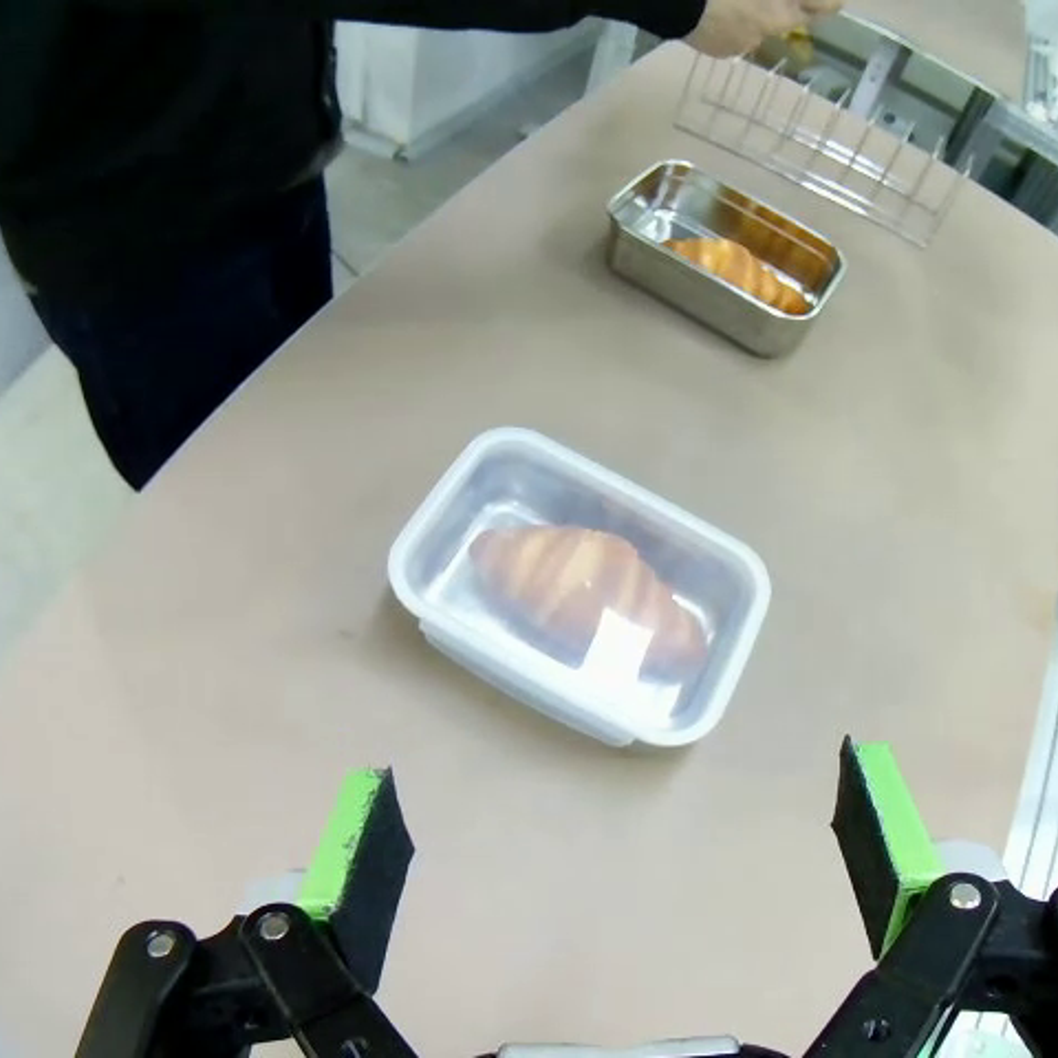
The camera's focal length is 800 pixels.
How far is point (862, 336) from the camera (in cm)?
66.3
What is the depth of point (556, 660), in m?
0.46
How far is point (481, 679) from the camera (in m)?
0.45
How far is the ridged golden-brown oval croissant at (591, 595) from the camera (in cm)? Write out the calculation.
True size ≈ 13.1 cm
Edges: (479, 573), (693, 615)
Apparent size = sqrt((693 - 479)^2 + (615 - 573)^2) = 218 px
Distance from the camera = focal length * true size / apparent size = 800 * 13.1 / 218 = 48.1 cm
